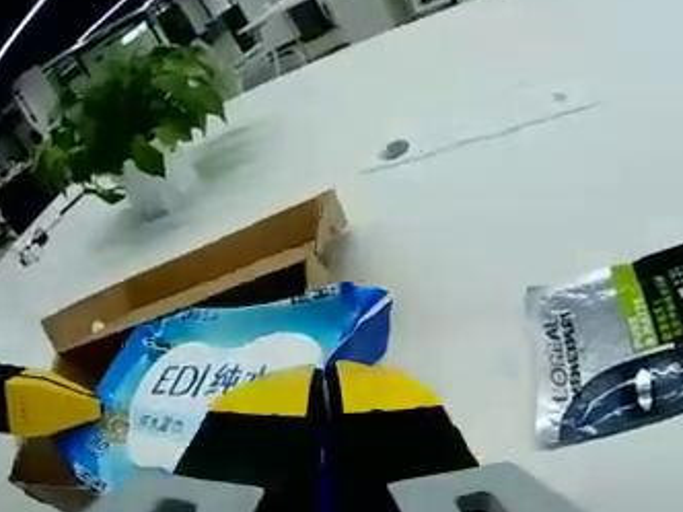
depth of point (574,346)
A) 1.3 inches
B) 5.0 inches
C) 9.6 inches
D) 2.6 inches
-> C
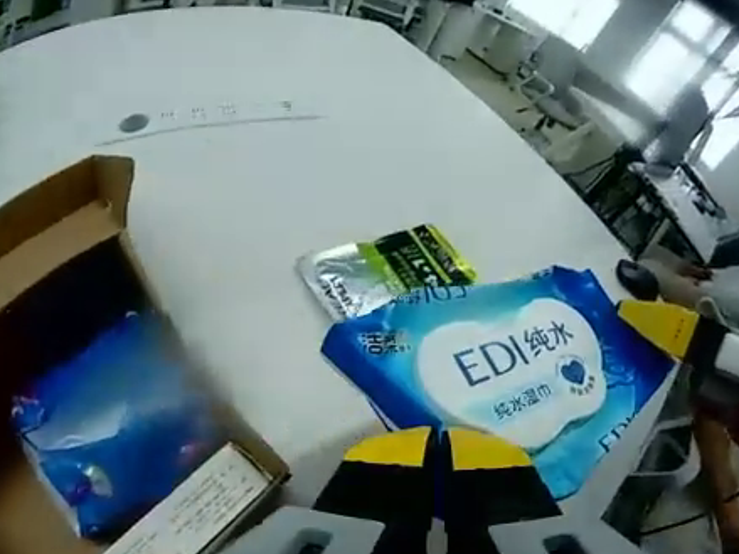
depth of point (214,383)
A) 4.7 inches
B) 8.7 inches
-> B
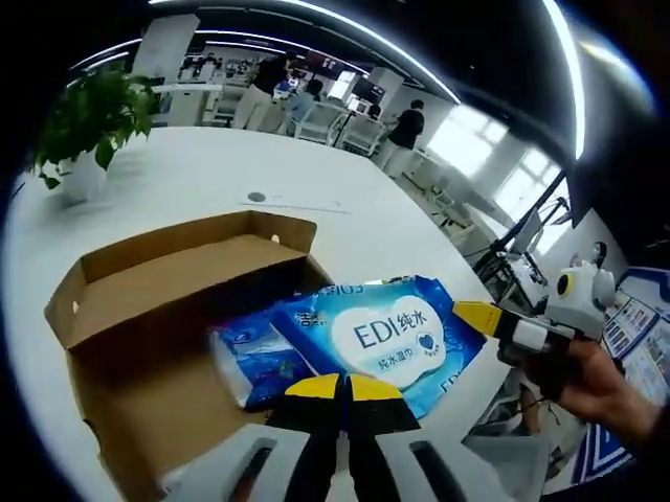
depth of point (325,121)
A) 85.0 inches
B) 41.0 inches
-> A
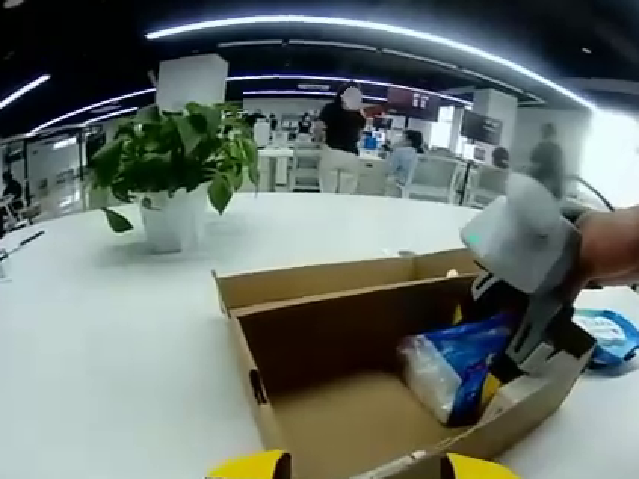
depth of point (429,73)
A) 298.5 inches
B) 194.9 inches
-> B
